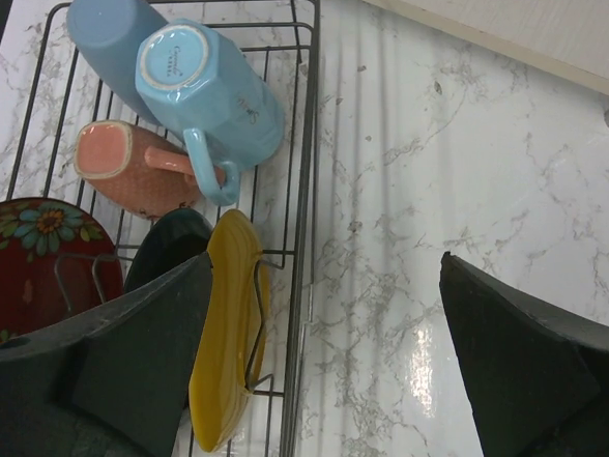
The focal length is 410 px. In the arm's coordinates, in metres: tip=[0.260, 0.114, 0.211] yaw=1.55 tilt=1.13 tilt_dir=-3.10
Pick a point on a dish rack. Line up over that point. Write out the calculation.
Dish rack: at (280, 43)
Where the gripper would land: (359, 295)
Error right in the picture ~ -0.071 m
Error up in the picture ~ 0.248 m
Picture right, in the arm's axes = (cos(yaw), sin(yaw)) = (cos(1.55), sin(1.55)) = (0.021, 1.000)
Picture up, in the arm's axes = (-sin(yaw), cos(yaw)) = (-1.000, 0.021)
Move = error right * picture right + error up * picture up = -0.071 * (0.021, 1.000) + 0.248 * (-1.000, 0.021) = (-0.249, -0.066) m
New position = tip + move = (0.260, 0.114) + (-0.249, -0.066) = (0.011, 0.048) m
Distance to move = sqrt((-0.249)**2 + (-0.066)**2) = 0.258 m
Lined up to begin with (within 0.02 m)? 0.258 >= 0.02, so no
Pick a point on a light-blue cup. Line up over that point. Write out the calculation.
Light-blue cup: at (197, 83)
Where the gripper would land: (359, 295)
Error right in the picture ~ -0.088 m
Error up in the picture ~ 0.121 m
Picture right, in the arm's axes = (cos(yaw), sin(yaw)) = (cos(1.55), sin(1.55)) = (0.021, 1.000)
Picture up, in the arm's axes = (-sin(yaw), cos(yaw)) = (-1.000, 0.021)
Move = error right * picture right + error up * picture up = -0.088 * (0.021, 1.000) + 0.121 * (-1.000, 0.021) = (-0.123, -0.085) m
New position = tip + move = (0.260, 0.114) + (-0.123, -0.085) = (0.137, 0.029) m
Distance to move = sqrt((-0.123)**2 + (-0.085)**2) = 0.150 m
Lined up to begin with (within 0.02 m)? 0.150 >= 0.02, so no
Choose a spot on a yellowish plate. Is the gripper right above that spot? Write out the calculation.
Yellowish plate: at (220, 395)
Where the gripper would land: (359, 295)
Error right in the picture ~ -0.068 m
Error up in the picture ~ -0.058 m
Picture right, in the arm's axes = (cos(yaw), sin(yaw)) = (cos(1.55), sin(1.55)) = (0.021, 1.000)
Picture up, in the arm's axes = (-sin(yaw), cos(yaw)) = (-1.000, 0.021)
Move = error right * picture right + error up * picture up = -0.068 * (0.021, 1.000) + (-0.058) * (-1.000, 0.021) = (0.057, -0.069) m
New position = tip + move = (0.260, 0.114) + (0.057, -0.069) = (0.317, 0.045) m
Distance to move = sqrt(0.057**2 + (-0.069)**2) = 0.089 m
Lined up (within 0.02 m)? 0.089 >= 0.02, so no
